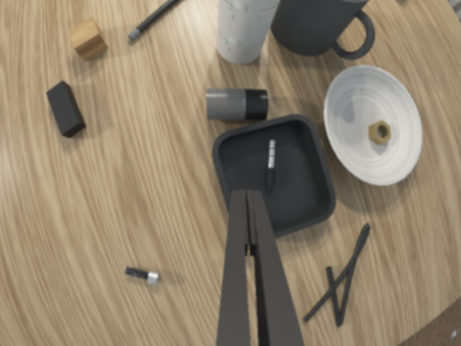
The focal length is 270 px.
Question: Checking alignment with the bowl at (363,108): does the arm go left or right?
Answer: right

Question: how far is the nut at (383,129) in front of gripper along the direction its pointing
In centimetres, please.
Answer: 16.1 centimetres

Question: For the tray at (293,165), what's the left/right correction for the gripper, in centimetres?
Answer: 6.0 centimetres to the right

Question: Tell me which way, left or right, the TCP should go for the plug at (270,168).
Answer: right

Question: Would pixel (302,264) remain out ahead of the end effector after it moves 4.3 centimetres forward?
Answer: yes

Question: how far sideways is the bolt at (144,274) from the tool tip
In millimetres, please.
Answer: 98 millimetres to the left

